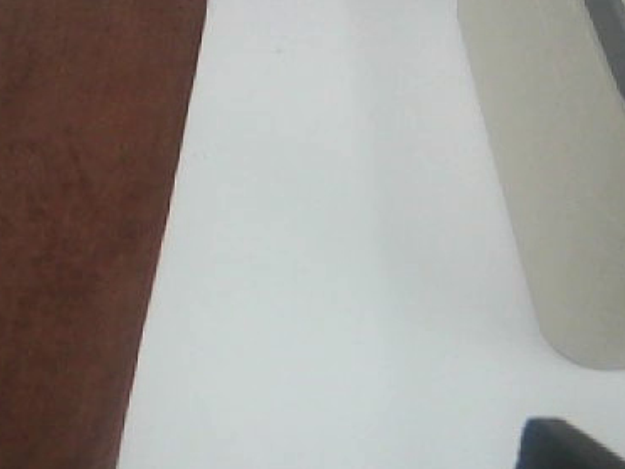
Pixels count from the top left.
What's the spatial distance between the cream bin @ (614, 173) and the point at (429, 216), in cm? ~17.4 cm.
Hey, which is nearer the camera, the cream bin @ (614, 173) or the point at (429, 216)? The cream bin @ (614, 173).
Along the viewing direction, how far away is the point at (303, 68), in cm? ~59.0 cm.
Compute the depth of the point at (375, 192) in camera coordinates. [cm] ~53.5 cm.
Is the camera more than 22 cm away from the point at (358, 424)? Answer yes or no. Yes.
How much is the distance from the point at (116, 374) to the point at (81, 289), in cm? ~6.1 cm.
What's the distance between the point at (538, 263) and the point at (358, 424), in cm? ~13.0 cm.
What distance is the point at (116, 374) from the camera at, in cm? ~45.3 cm.
